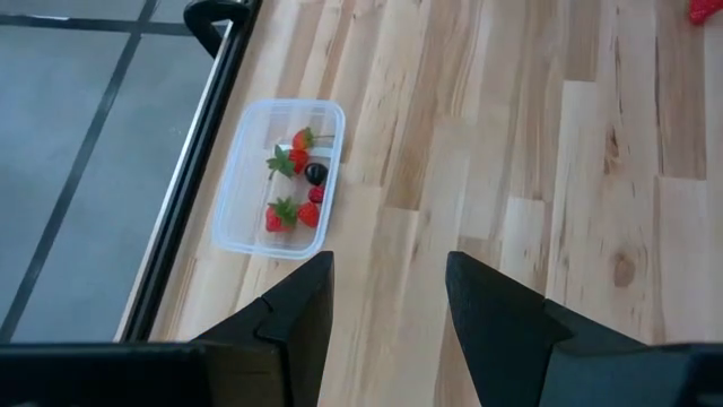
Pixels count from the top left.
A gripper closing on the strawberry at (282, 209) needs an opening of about 1.4 inches.
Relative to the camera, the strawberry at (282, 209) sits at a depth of 16.4 inches.
